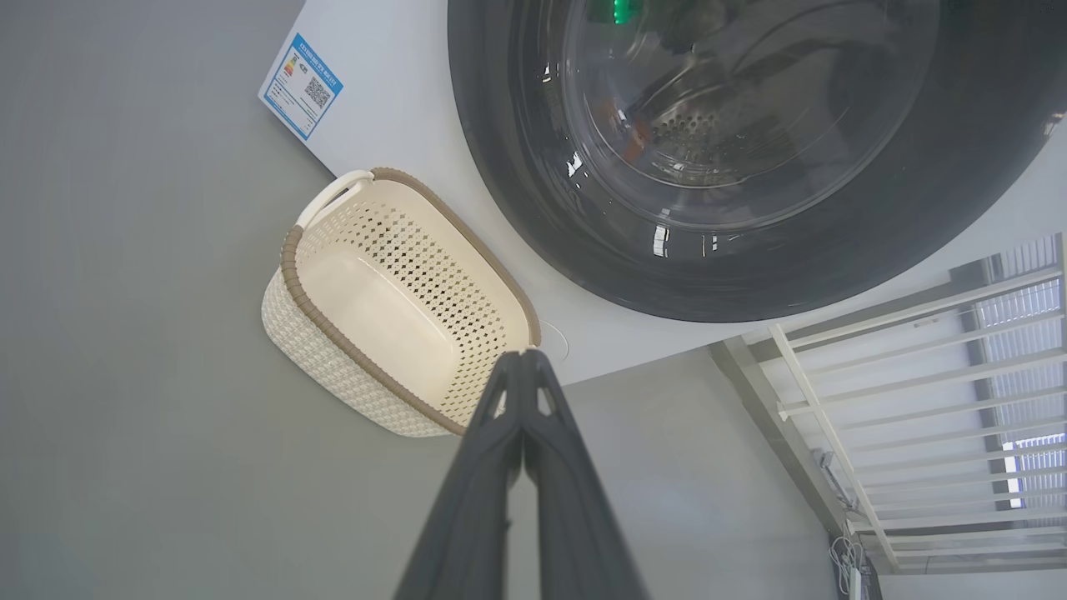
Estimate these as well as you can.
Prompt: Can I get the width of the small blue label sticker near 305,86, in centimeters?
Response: 6.6 cm.

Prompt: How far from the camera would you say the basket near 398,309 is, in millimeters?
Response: 533 mm.

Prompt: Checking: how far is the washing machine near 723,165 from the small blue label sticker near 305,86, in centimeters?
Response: 43.8 cm.

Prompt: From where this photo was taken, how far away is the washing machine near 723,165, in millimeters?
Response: 380 mm.

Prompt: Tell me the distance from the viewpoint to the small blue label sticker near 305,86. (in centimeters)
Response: 43.3 cm.

